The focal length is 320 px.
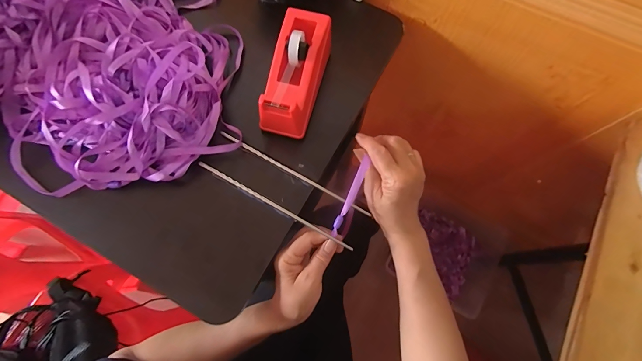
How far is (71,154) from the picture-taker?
382 millimetres

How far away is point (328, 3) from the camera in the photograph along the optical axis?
504mm

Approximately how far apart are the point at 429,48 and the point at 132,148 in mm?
491

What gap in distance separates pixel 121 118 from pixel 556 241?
3.179 ft

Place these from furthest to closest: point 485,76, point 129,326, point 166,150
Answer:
point 129,326, point 485,76, point 166,150

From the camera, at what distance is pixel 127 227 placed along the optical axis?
42.2cm

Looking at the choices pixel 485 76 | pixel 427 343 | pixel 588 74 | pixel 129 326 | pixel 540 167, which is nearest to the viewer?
pixel 427 343

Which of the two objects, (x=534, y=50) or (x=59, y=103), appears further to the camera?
(x=534, y=50)

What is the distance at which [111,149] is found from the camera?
0.380 m

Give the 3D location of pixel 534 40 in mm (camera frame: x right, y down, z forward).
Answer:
(299, -196, 442)

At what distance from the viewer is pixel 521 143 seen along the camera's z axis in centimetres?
66.1

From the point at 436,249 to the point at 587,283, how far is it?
63.9 cm

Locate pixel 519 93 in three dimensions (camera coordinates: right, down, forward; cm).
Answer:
(33.5, -14.7, 53.0)

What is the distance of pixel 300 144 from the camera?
0.423 m

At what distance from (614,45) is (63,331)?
0.985 meters

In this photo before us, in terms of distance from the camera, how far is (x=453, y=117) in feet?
2.206

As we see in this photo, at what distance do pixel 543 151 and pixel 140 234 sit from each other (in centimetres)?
74.8

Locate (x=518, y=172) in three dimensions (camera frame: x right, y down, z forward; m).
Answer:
(0.473, -0.019, 0.753)

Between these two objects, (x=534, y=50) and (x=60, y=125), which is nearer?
(x=60, y=125)

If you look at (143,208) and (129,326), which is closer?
(143,208)

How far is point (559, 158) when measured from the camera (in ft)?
2.096

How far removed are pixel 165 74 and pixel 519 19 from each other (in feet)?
1.553

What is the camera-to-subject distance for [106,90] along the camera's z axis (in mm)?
373
